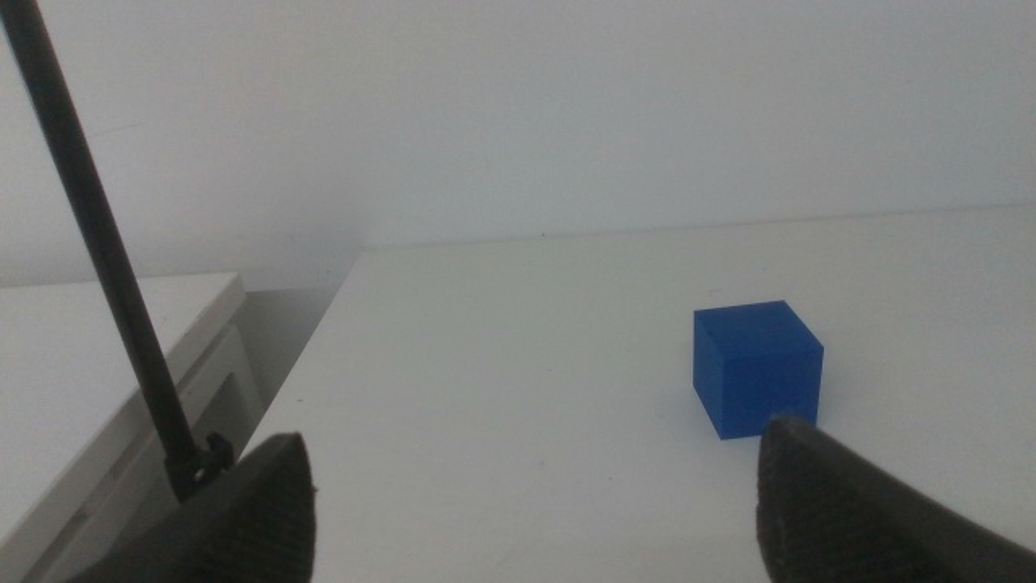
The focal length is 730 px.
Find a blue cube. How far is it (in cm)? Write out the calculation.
Location: (756, 368)
Opposite edges: (694, 377), (821, 362)
Apparent size = √((821 − 694)² + (377 − 362)²) = 128 px
Real size ≈ 6.9 cm
Distance from the camera = focal length × real size ÷ apparent size = 730 × 6.9 ÷ 128 = 39.4 cm
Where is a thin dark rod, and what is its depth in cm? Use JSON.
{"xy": [106, 258], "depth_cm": 43.0}
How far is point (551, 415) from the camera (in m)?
0.421
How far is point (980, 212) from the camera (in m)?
0.602
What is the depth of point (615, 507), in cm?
35.1
